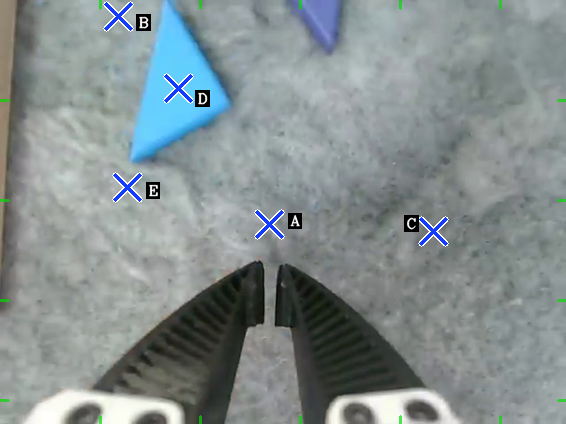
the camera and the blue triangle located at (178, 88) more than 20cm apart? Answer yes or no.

no

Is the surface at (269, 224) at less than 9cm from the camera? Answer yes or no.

no

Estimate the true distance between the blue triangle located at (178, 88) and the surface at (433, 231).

9.5cm

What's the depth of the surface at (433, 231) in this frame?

13.8cm

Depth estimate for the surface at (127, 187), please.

12.8cm

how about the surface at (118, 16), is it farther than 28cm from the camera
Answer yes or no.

no

